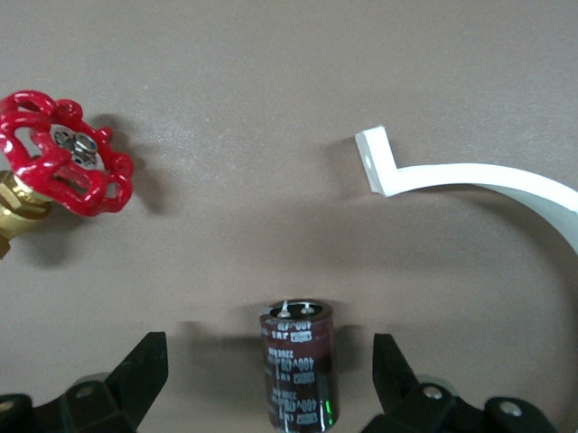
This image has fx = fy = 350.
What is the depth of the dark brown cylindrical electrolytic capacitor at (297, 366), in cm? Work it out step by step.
Actual size ≈ 2.7 cm
Edge pixels: (265, 368), (334, 364)
Size in the image = √((334 - 265)² + (368 - 364)²) = 69 px
Depth = focal length × actual size / size in the image = 350 × 2.7 / 69 = 13.7 cm
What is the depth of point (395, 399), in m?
0.118
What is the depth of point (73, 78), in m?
0.153
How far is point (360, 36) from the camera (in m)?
0.147
